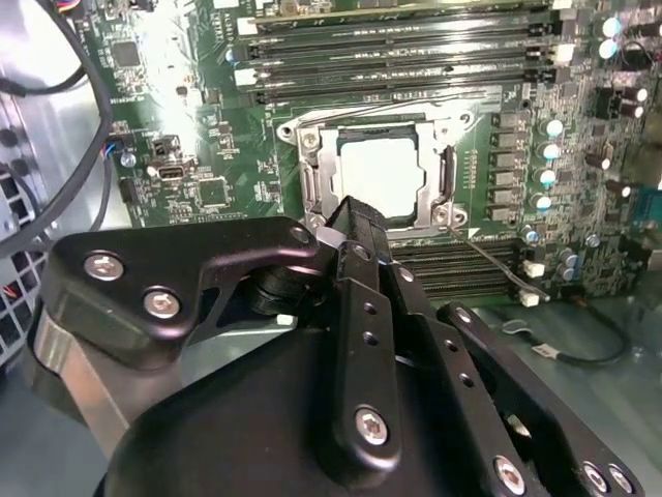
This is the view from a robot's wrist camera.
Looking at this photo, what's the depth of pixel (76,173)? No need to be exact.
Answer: Its depth is about 7 inches.
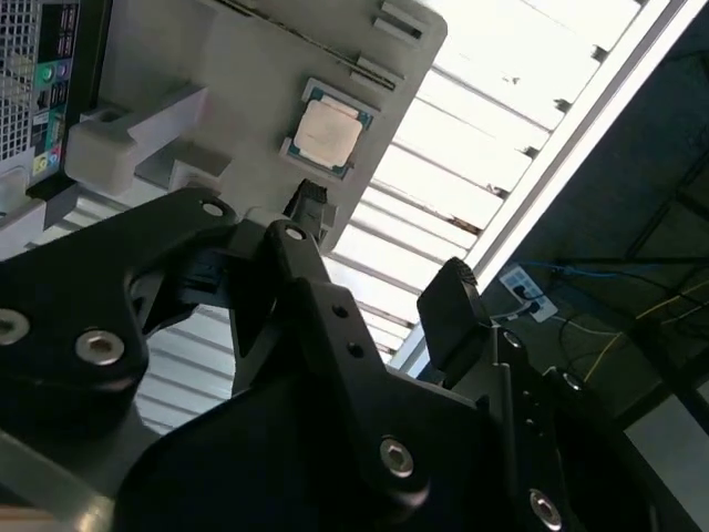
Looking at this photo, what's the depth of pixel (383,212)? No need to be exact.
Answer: Its depth is about 15 inches.
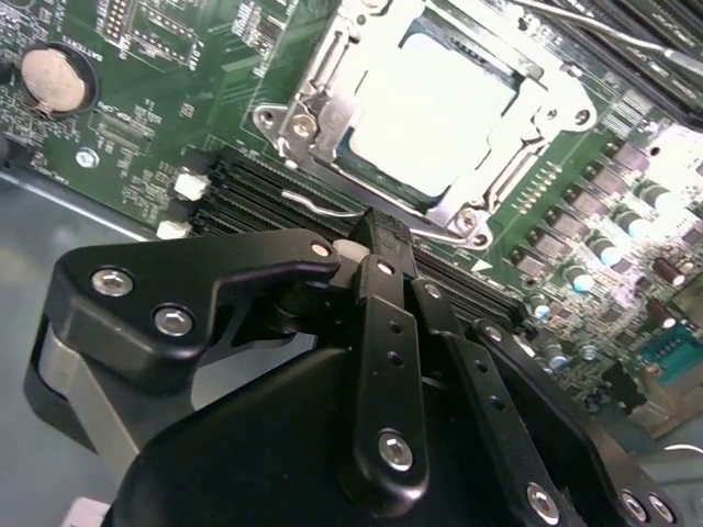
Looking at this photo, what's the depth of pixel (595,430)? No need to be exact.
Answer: Its depth is about 4 inches.
